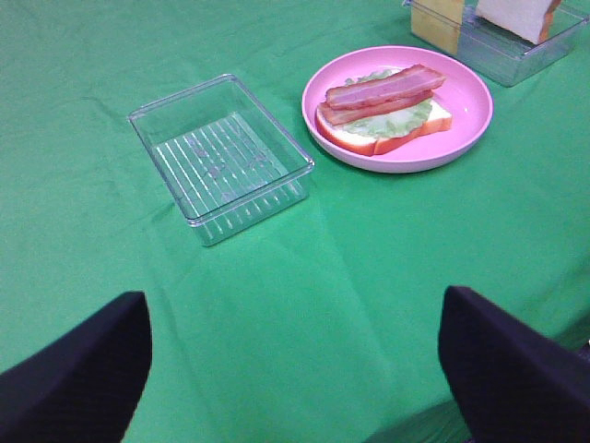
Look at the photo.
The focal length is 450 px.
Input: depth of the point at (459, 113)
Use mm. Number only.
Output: 530
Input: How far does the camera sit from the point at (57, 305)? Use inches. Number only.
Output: 16.1
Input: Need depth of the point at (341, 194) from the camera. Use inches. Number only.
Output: 18.5
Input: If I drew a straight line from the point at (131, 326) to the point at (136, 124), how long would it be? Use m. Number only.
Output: 0.442
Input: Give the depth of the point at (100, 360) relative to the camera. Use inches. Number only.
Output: 3.6
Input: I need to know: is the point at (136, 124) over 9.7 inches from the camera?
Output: yes
